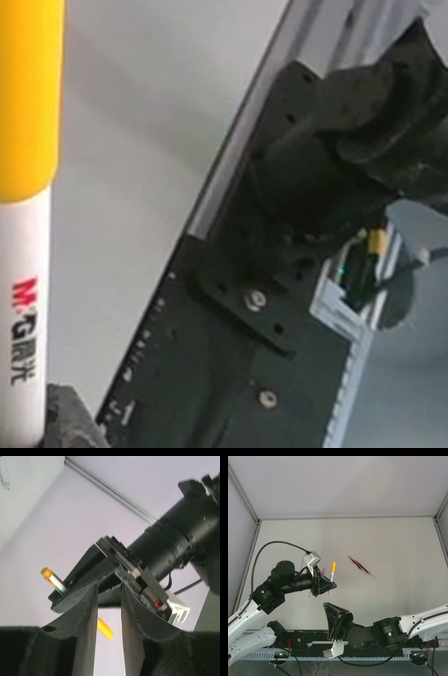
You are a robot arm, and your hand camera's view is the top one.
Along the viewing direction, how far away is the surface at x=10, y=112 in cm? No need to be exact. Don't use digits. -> eight centimetres
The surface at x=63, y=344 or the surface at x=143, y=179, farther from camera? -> the surface at x=143, y=179
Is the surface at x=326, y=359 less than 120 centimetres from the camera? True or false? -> true
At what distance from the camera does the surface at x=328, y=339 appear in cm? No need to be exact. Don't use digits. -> fifty-six centimetres
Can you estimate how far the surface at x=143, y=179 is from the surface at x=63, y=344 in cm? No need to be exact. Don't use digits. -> twelve centimetres
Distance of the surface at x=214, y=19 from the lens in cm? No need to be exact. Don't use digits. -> sixty-four centimetres
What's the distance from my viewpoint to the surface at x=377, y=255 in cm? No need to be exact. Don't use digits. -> sixty-two centimetres
